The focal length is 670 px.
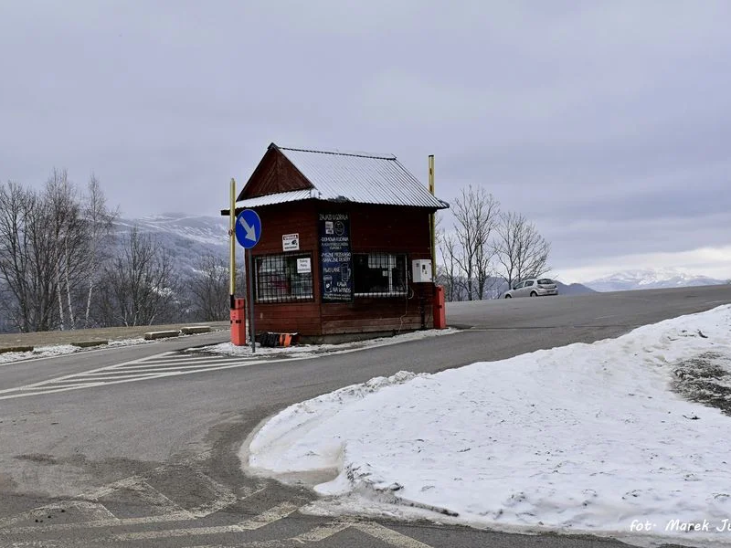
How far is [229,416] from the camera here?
8995 mm

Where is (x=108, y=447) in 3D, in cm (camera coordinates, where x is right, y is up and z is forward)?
(-283, -191, 735)

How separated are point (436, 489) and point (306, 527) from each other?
42.8 inches

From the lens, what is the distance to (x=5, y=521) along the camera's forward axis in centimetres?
486

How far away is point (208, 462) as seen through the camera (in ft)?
22.0

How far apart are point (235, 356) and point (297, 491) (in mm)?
10982

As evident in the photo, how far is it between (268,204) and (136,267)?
57.9m

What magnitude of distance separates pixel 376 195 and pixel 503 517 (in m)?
14.1

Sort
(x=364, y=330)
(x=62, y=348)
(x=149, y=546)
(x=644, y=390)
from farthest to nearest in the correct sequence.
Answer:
1. (x=62, y=348)
2. (x=364, y=330)
3. (x=644, y=390)
4. (x=149, y=546)

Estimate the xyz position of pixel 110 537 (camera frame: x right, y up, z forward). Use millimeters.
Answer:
(-1718, -1773, 4503)

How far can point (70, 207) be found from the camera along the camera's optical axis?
52654 mm

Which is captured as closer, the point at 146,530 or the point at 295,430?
the point at 146,530

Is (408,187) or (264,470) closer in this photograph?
(264,470)

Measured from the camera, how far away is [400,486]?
17.2 feet

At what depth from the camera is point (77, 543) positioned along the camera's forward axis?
14.3 ft

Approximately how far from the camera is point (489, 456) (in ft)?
19.8

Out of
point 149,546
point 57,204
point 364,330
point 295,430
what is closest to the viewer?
point 149,546

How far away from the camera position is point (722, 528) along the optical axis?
427 cm

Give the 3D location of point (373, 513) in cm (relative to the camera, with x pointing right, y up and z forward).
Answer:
(6, -176, 491)

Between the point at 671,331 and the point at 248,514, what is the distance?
983cm

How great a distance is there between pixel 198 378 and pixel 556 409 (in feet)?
24.1

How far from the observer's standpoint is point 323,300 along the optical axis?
56.8ft

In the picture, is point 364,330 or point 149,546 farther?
point 364,330
